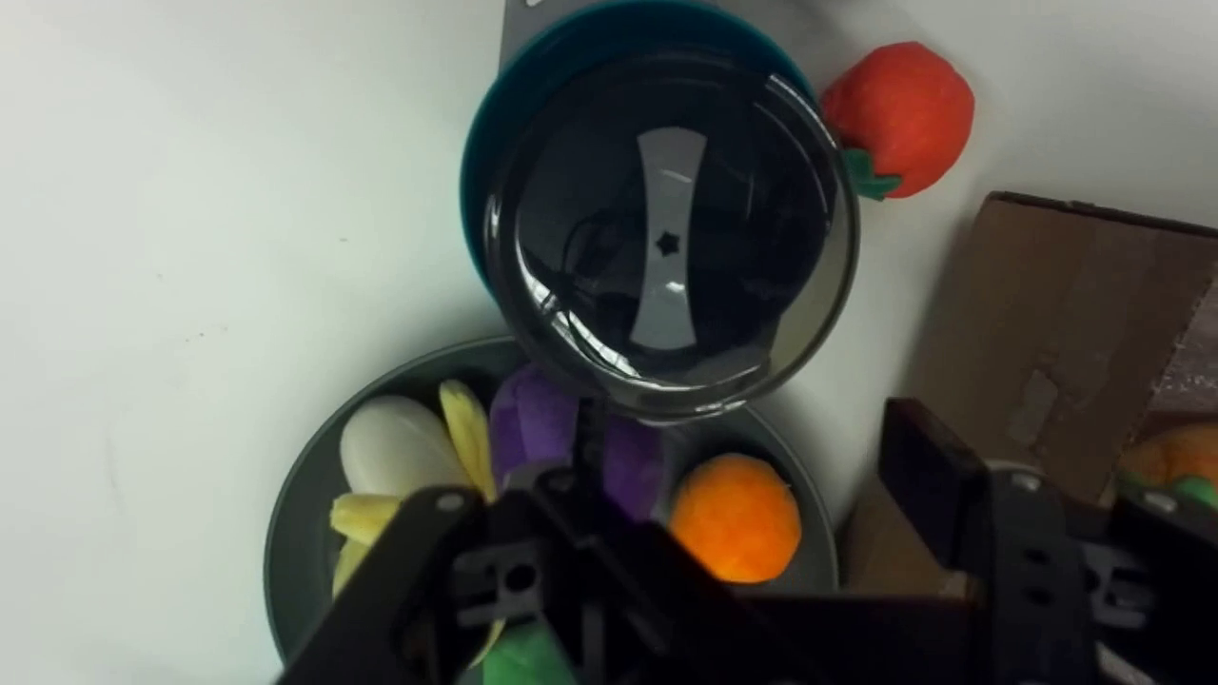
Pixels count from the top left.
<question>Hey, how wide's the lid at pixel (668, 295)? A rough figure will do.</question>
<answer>Roughly 11 cm</answer>
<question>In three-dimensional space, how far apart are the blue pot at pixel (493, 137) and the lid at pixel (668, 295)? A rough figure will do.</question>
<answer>Roughly 7 cm</answer>
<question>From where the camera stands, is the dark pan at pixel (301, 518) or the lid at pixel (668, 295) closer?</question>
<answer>The lid</answer>
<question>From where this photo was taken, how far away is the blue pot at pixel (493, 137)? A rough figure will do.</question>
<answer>Roughly 21 cm</answer>
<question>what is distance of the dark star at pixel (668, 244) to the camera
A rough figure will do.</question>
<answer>Roughly 20 cm</answer>
